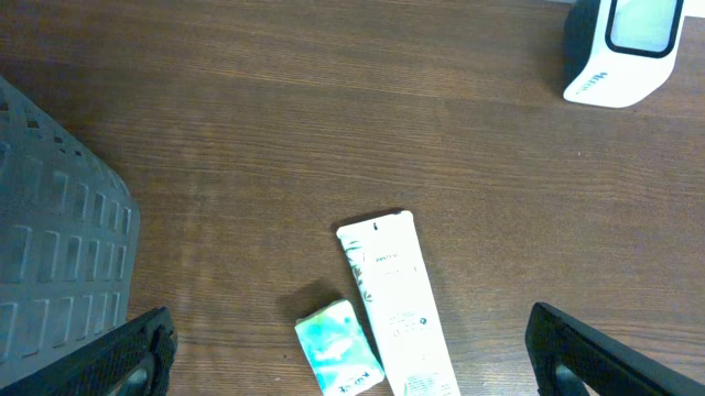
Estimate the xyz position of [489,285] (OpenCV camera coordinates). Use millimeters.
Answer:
(135, 87, 357)

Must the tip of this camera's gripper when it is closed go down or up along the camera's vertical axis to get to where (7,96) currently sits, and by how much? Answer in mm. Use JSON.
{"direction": "up", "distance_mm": 84}

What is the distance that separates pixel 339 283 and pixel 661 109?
1.432 feet

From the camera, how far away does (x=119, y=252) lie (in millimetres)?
295

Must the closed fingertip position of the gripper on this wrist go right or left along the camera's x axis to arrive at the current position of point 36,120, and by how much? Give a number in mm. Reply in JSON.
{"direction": "left", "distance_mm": 169}

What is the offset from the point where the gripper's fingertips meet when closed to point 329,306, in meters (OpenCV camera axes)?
(-0.021, 0.061, 0.219)

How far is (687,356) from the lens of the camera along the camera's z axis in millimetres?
361

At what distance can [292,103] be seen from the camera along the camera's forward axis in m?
0.382

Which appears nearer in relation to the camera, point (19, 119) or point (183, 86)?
point (19, 119)

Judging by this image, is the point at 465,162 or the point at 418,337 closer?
the point at 418,337

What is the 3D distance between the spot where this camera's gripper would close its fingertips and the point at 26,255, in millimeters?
182

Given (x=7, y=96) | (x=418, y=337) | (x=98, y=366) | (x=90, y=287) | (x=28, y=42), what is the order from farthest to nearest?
(x=28, y=42)
(x=418, y=337)
(x=90, y=287)
(x=7, y=96)
(x=98, y=366)

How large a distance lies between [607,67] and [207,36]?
42.3cm

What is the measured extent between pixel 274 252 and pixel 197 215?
0.273 feet

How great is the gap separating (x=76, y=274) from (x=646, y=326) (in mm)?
503

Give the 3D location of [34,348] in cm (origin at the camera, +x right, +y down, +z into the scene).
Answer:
(-16.8, 7.9, 18.6)

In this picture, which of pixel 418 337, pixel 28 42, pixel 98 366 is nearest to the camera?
pixel 98 366

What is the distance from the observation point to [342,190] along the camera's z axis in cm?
36.5

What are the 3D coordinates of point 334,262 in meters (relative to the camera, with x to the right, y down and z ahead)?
(-0.020, 0.062, 0.348)

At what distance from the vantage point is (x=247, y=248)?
34.3cm

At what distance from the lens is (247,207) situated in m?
0.352

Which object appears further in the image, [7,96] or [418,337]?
[418,337]

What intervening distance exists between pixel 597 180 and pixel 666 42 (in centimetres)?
15.1

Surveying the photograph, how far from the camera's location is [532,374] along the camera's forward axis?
342 millimetres

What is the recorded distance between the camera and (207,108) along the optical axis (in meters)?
0.371

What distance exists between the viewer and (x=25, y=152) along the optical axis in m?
0.173

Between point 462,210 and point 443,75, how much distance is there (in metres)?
0.158
